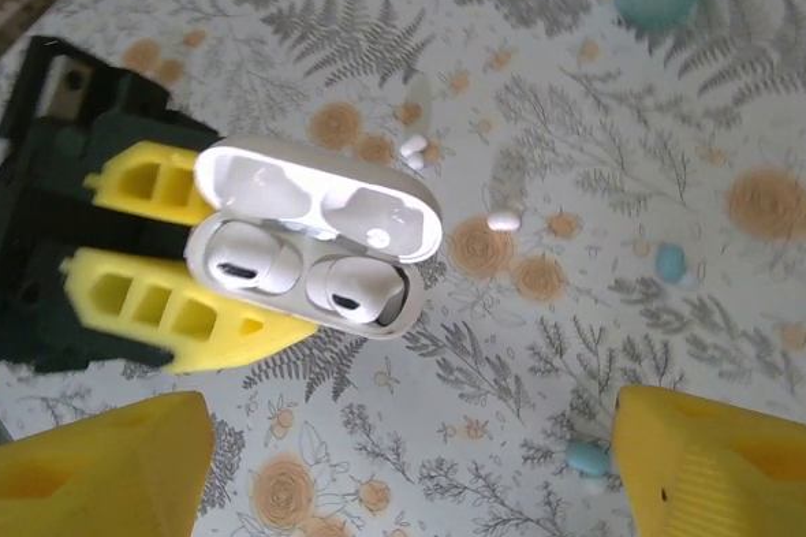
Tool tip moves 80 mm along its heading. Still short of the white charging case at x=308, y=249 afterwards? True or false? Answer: false
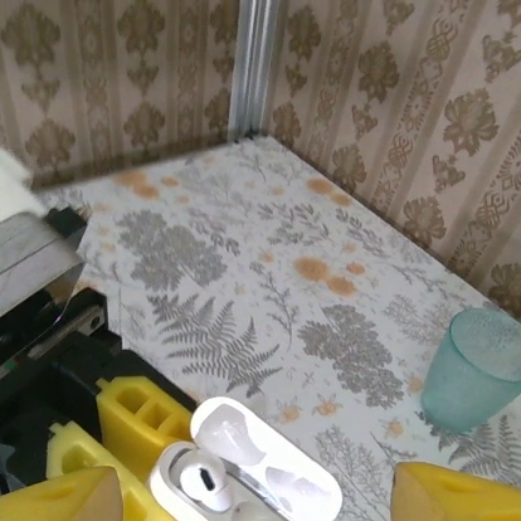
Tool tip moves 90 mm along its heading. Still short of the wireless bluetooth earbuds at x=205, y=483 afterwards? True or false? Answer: false
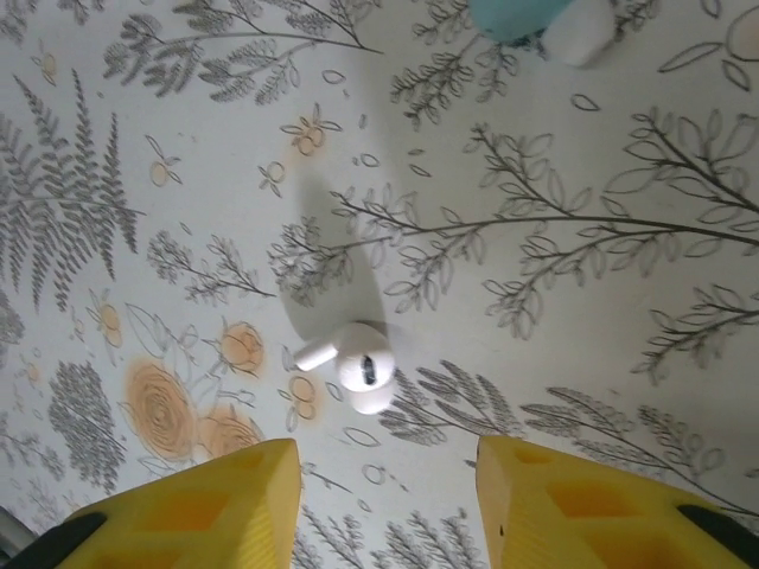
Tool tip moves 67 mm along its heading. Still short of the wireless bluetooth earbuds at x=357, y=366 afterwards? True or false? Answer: false
